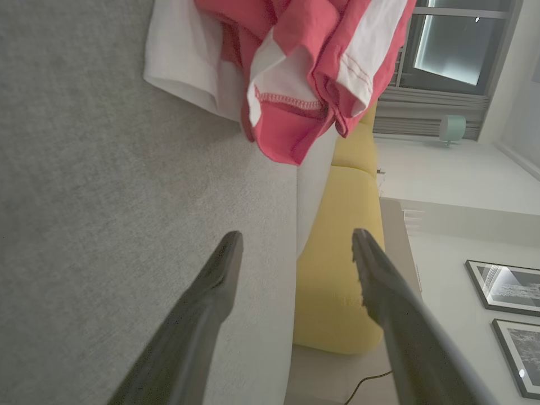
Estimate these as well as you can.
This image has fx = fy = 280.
(1) What's the spatial distance between the spot at 338,244 and the spot at 526,88, in metres? Round it. Just the number.
Solution: 3.2
(2) Please tell me the depth of the spot at 526,88 as seen from the camera. Measure in metres. Round it. Just the number.
Solution: 2.6
(3) 6 metres — is the spot at 439,23 closer than that to the camera? Answer yes or no.
Solution: Yes.
(4) Is the spot at 495,82 at a shallower depth than the spot at 373,205? Answer yes or no.
Solution: No.
